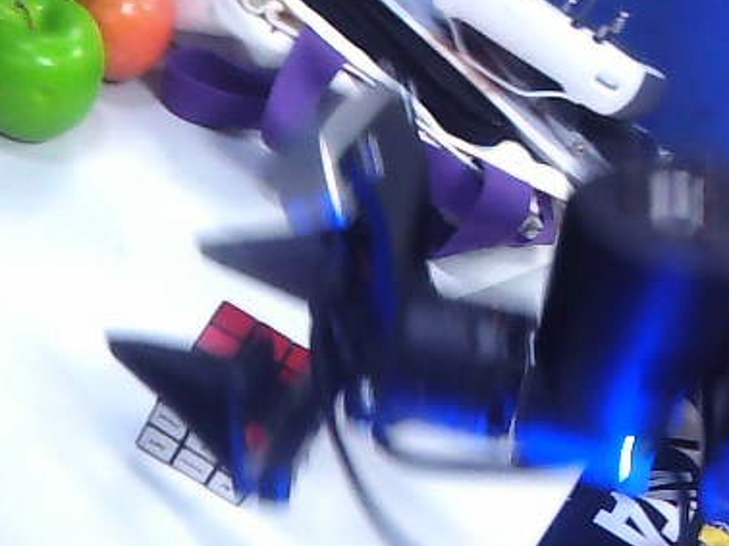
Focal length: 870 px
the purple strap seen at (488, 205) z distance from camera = 52.6 cm
